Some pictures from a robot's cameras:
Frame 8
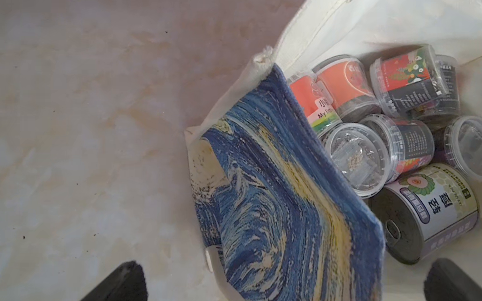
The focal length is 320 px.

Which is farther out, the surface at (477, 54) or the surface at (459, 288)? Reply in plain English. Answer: Checking the surface at (477, 54) against the surface at (459, 288), the farther from the camera turns out to be the surface at (477, 54).
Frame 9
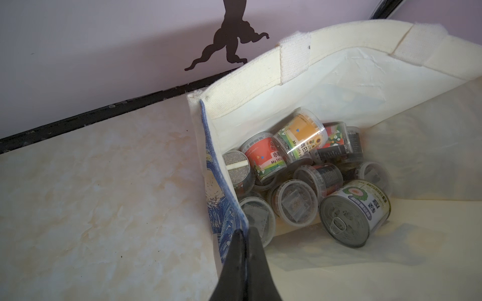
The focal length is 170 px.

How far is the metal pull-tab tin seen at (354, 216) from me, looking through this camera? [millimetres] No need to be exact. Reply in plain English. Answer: The distance from the camera to the metal pull-tab tin seen at (354, 216) comes out to 249 mm.
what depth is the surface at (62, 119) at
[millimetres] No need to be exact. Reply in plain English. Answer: The camera is separated from the surface at (62, 119) by 377 mm.
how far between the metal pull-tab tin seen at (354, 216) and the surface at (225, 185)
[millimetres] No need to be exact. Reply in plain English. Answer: Between the metal pull-tab tin seen at (354, 216) and the surface at (225, 185), the distance is 243 mm.
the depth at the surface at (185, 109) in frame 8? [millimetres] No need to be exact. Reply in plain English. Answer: The depth of the surface at (185, 109) in frame 8 is 413 mm.
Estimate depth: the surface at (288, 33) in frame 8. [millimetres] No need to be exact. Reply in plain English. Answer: Seen from the camera, the surface at (288, 33) in frame 8 lies at a depth of 167 mm.
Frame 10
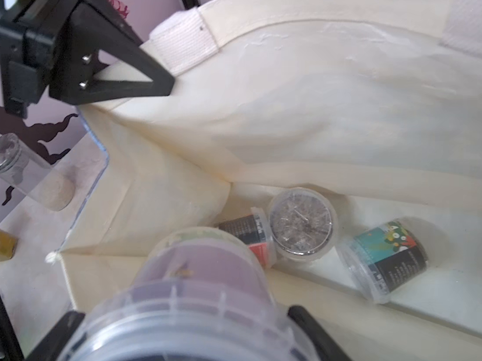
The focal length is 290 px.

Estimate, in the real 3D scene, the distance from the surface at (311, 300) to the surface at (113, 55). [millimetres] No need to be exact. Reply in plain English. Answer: The Euclidean distance from the surface at (311, 300) to the surface at (113, 55) measures 323 mm.
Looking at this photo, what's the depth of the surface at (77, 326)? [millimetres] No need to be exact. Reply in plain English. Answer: The estimated depth of the surface at (77, 326) from the camera is 73 mm.
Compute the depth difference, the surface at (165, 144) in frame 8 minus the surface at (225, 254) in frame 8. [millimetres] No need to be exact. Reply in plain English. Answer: Compared with the surface at (225, 254) in frame 8, the surface at (165, 144) in frame 8 is farther from the lens by 78 mm.
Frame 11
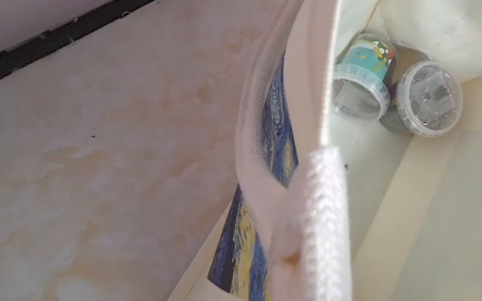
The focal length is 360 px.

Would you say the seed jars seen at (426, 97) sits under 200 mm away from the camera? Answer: no
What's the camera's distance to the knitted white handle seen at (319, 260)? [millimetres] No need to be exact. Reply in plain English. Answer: From the viewpoint of this photo, the knitted white handle seen at (319, 260) is 70 mm away.
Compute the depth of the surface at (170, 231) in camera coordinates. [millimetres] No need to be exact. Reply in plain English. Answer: The distance from the camera to the surface at (170, 231) comes out to 350 mm.
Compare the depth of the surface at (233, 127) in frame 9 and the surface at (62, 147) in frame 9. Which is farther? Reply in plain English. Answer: Ranking the surface at (233, 127) in frame 9 and the surface at (62, 147) in frame 9 by depth, the farther comes out as the surface at (62, 147) in frame 9.
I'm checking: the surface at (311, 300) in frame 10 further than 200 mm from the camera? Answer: yes
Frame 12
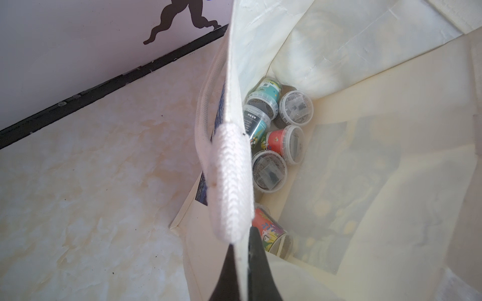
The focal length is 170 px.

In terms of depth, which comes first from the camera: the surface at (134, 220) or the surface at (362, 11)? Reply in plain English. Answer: In the comparison between the surface at (134, 220) and the surface at (362, 11), the closer to the camera is the surface at (362, 11).
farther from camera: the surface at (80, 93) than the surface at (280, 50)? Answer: yes
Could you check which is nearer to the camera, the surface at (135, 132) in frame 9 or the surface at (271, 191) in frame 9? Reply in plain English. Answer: Between the surface at (135, 132) in frame 9 and the surface at (271, 191) in frame 9, the one closer to the camera is the surface at (271, 191) in frame 9.
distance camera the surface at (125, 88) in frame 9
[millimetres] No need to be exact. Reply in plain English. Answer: The z-distance from the camera to the surface at (125, 88) in frame 9 is 392 mm.
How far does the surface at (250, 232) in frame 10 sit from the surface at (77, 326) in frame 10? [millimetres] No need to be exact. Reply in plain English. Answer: The surface at (250, 232) in frame 10 lies at a distance from the surface at (77, 326) in frame 10 of about 291 mm.
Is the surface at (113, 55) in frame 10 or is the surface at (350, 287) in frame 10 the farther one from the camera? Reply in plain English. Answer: Looking at the surface at (113, 55) in frame 10 and the surface at (350, 287) in frame 10, the one further back is the surface at (350, 287) in frame 10.
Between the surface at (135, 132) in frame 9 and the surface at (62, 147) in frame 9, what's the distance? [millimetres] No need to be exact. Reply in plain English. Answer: distance from the surface at (135, 132) in frame 9 to the surface at (62, 147) in frame 9 is roughly 141 mm
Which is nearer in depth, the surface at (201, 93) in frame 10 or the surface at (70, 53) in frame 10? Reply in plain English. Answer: In the comparison between the surface at (201, 93) in frame 10 and the surface at (70, 53) in frame 10, the closer to the camera is the surface at (70, 53) in frame 10.
